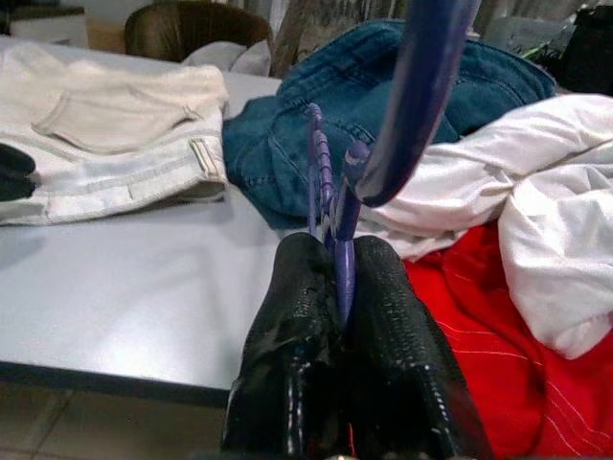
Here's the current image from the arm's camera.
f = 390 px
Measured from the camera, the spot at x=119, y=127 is 43 centimeters away.
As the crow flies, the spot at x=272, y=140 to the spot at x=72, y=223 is 17 centimeters.
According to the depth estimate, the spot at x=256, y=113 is 51 centimeters from the camera.
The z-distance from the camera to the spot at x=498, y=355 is 21 centimeters.
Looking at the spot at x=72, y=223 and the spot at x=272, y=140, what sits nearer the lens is the spot at x=72, y=223.
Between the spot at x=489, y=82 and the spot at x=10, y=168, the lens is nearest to the spot at x=10, y=168.
